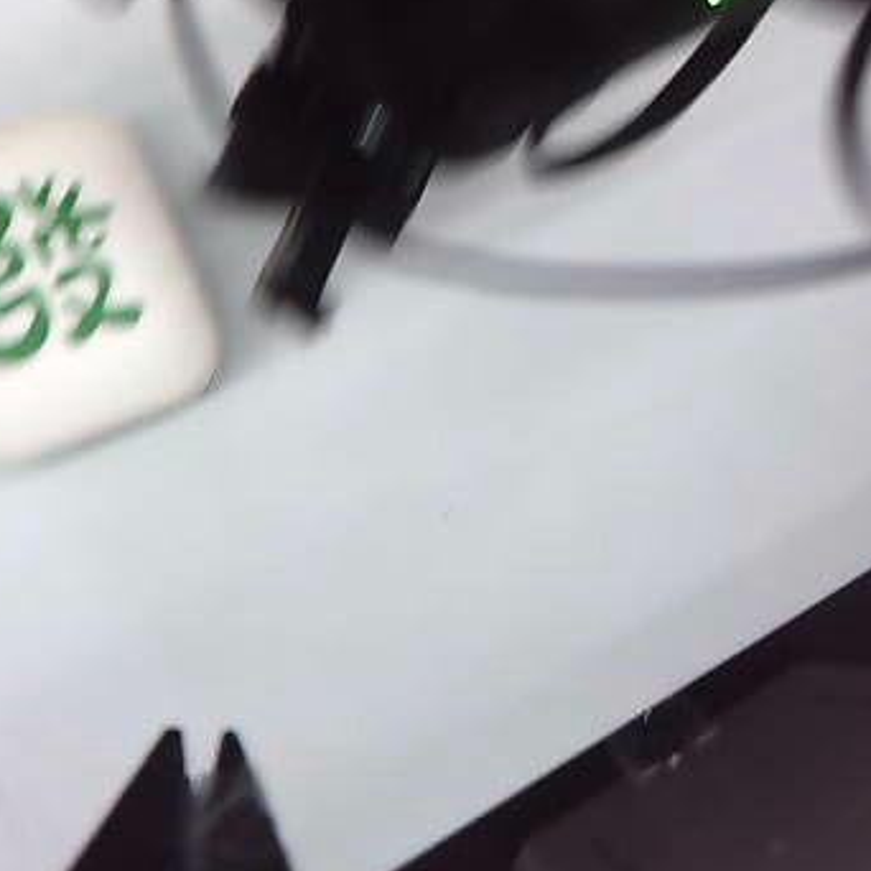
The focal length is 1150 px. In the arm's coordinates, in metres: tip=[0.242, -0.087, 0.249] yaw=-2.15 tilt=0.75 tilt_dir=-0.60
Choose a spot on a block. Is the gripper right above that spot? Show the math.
Block: pixel (49, 291)
Where the gripper would land: (252, 637)
Gap right in the picture ≈ -0.060 m
Gap up in the picture ≈ 0.098 m
Picture right, in the arm's axes = (cos(yaw), sin(yaw)) = (cos(-2.15), sin(-2.15)) = (-0.547, -0.837)
Picture up, in the arm's axes = (-sin(yaw), cos(yaw)) = (0.837, -0.547)
Move = gap right × picture right + gap up × picture up = -0.060 × (-0.547, -0.837) + 0.098 × (0.837, -0.547) = (0.115, -0.003) m
Goal = tip + move = (0.242, -0.087) + (0.115, -0.003) = (0.357, -0.090) m
Distance to move = √(0.115² + (-0.003)²) = 0.115 m
Lined up (within 0.02 m)? 0.115 ≥ 0.02, so no
